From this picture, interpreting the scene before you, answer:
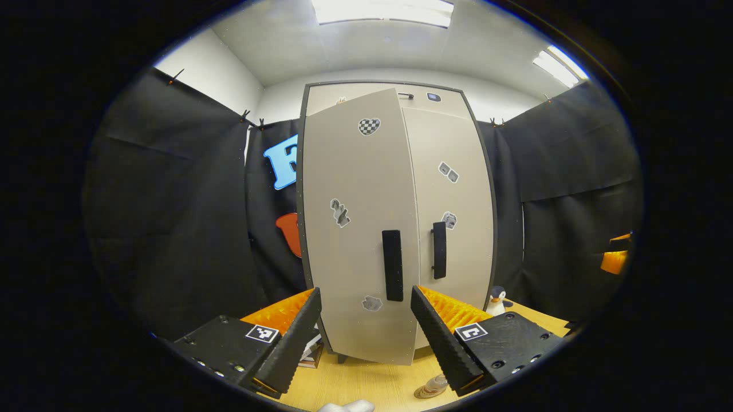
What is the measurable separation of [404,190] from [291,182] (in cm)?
84.5

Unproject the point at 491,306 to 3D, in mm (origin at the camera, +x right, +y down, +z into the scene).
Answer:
(550, 491, 537)

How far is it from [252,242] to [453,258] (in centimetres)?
105.3

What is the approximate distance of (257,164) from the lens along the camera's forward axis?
96.0cm

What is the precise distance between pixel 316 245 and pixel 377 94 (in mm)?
413

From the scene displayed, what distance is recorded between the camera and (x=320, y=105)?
1.366 feet

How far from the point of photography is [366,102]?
0.35 m

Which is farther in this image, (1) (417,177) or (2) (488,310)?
(2) (488,310)

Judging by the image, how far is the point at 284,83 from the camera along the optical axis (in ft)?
4.48

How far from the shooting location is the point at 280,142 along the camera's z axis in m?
0.99

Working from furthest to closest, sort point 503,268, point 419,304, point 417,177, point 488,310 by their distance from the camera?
point 503,268, point 488,310, point 417,177, point 419,304

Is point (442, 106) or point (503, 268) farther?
point (503, 268)

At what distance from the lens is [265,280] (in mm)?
924

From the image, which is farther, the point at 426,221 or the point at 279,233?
the point at 279,233

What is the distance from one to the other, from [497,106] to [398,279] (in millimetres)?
2313

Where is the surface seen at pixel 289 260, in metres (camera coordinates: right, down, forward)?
(-0.454, 0.352, 0.965)

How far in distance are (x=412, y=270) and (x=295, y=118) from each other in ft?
3.95

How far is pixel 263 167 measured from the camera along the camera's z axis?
0.97m

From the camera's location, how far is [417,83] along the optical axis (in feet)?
1.47

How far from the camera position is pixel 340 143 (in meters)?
0.37

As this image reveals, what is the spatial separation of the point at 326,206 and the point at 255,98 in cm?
189.6

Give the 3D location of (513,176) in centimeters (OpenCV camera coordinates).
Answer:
(101.6, -24.4, 92.3)

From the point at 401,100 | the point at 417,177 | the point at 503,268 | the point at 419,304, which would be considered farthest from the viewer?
the point at 503,268
